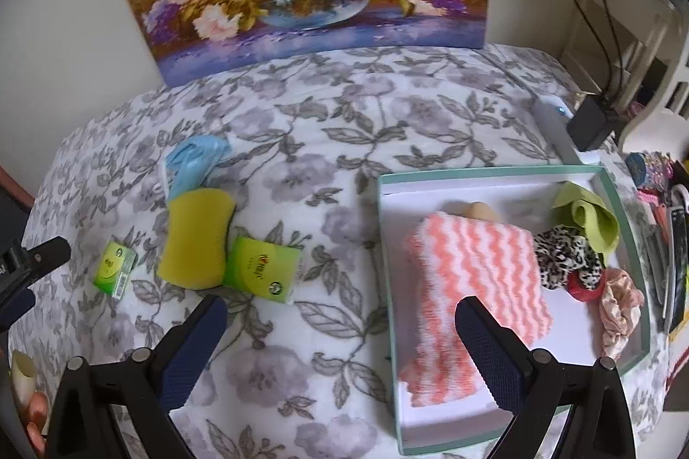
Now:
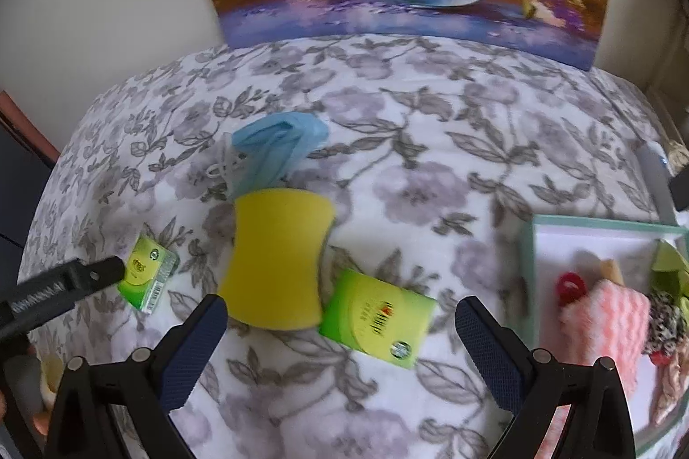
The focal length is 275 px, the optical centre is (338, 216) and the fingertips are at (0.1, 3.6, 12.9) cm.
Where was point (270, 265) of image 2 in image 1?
[188, 241]
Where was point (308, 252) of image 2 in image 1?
[214, 231]
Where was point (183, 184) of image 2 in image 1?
[137, 201]
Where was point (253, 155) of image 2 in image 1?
[179, 171]
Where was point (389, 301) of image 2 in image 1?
[266, 253]
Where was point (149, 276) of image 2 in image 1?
[116, 269]
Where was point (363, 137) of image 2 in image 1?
[258, 145]
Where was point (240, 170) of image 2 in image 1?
[173, 184]
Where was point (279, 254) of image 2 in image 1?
[193, 233]
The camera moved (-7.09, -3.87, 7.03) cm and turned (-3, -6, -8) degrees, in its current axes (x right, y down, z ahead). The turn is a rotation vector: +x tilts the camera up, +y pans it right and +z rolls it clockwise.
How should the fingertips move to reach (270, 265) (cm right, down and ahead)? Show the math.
In image 1: (188, 241)
Lens distortion: large, but it mostly cancels out here
Without the rotation = (188, 241) rotated by (3, 6, 8) degrees = (223, 208)
Shift in y = 208 - 265 = -57 px
Pixels from centre = 208 - 216 = -8 px
Depth = (focal length × move down - pixels from centre × move ahead) / shift = (275 × (-3.87) - (-8) × 7.03) / (-57) = (-1064.25 - (-56.24)) / (-57) = -1008.01 / (-57) = 17.7 cm
Right of the camera ≈ -4.6 cm
Down from the camera ≈ 3.2 cm
Offset = (right, down, depth) - fingertips = (-4.6, 3.2, 17.7) - (0.1, 3.6, 12.9) = (-4.7, -0.4, 4.8) cm
Between the fingers? no
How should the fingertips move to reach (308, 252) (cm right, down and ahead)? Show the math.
In image 1: (214, 231)
Lens distortion: too large to triangulate
Depth by eye ≈ 17.2 cm
Right of the camera = (x - centre x) × depth / focal length = (308 - 338) × 17.2 / 275 = -1.9 cm
Down from the camera = (y - centre y) × depth / focal length = (252 - 216) × 17.2 / 275 = 2.3 cm
Offset = (right, down, depth) - fingertips = (-1.9, 2.3, 17.2) - (0.1, 3.6, 12.9) = (-2.0, -1.3, 4.3) cm
Between the fingers? no
